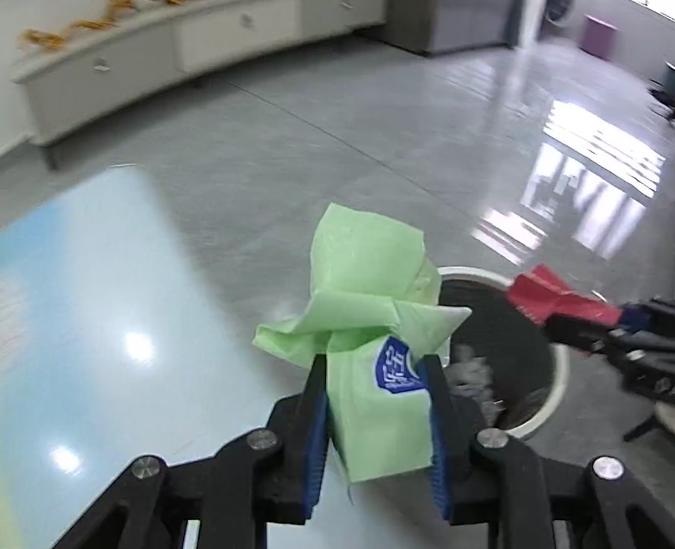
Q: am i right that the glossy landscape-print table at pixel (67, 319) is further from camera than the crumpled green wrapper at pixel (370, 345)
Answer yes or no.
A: Yes
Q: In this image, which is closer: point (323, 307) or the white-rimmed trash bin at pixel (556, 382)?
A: point (323, 307)
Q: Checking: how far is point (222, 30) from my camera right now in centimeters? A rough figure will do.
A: 131
